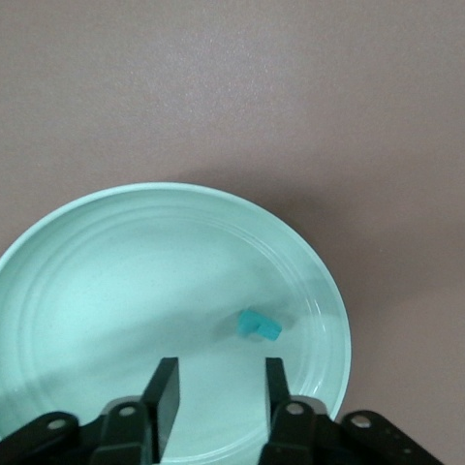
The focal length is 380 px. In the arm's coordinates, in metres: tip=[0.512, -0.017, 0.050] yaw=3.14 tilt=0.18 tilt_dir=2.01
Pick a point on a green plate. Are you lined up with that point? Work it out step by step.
Green plate: at (57, 291)
Spot straight below the gripper: (218, 320)
Error right in the image ≈ -0.087 m
Error up in the image ≈ 0.024 m
Image right, in the arm's axes = (cos(yaw), sin(yaw)) = (cos(3.14), sin(3.14)) = (-1.000, 0.002)
Image up, in the arm's axes = (-sin(yaw), cos(yaw)) = (-0.002, -1.000)
Move = error right × image right + error up × image up = -0.087 × (-1.000, 0.002) + 0.024 × (-0.002, -1.000) = (0.087, -0.024) m
New position = tip + move = (0.512, -0.017) + (0.087, -0.024) = (0.599, -0.041) m
Length of the move = √(0.087² + (-0.024)²) = 0.090 m
Lined up (within 0.02 m)? 0.090 ≥ 0.02, so no
